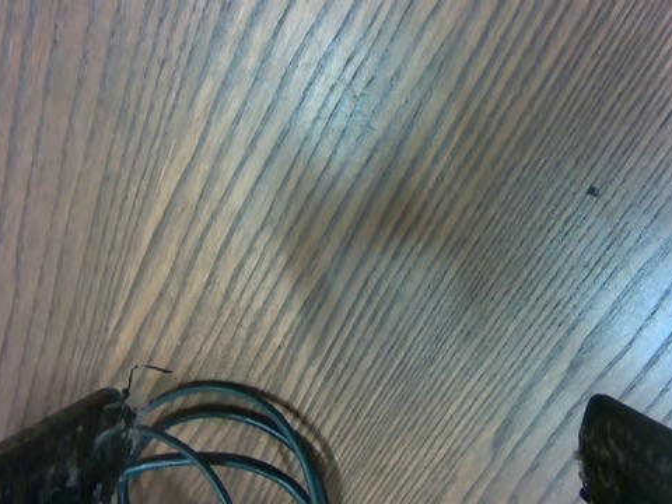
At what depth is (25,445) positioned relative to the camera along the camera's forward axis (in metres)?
0.071

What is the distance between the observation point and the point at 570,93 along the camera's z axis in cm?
14.1

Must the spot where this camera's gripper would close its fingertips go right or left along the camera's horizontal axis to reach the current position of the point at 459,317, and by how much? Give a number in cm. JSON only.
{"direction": "right", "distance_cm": 4.2}

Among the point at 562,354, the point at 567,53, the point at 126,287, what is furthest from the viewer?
the point at 126,287

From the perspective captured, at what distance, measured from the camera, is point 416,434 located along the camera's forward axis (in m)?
0.192

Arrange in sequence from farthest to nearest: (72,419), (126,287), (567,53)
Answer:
(126,287) > (567,53) > (72,419)

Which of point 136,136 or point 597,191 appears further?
point 136,136

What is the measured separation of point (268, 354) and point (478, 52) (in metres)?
0.141

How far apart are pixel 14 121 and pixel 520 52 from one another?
19.0 cm

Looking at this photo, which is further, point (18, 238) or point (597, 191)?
point (18, 238)

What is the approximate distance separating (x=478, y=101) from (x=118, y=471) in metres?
0.141

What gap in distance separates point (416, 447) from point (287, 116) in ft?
0.477

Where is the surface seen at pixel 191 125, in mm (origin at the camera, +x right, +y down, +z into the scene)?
(-53, -47, 170)

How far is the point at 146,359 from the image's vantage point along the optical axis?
20.8 centimetres

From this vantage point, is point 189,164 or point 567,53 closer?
point 567,53

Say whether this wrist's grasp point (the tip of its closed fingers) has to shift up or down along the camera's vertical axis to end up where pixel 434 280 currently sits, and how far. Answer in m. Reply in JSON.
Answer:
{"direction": "up", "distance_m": 0.024}

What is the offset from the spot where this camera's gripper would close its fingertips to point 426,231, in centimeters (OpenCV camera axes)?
(2.8, -4.2, 7.0)

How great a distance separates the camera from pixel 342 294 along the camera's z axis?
0.179 metres

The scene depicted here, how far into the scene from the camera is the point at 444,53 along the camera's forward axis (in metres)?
0.146

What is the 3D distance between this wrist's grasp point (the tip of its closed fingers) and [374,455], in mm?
120

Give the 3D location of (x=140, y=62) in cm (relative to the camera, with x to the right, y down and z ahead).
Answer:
(-7.0, -6.8, 16.7)

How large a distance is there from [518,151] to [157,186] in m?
0.135

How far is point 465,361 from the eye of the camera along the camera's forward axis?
0.177 metres

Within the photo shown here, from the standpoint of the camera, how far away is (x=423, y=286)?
0.171 metres

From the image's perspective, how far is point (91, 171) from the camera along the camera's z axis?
7.26 inches

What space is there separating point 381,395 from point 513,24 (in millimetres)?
146

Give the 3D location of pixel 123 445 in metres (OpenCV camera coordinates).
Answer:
(-0.042, 0.039, 0.093)
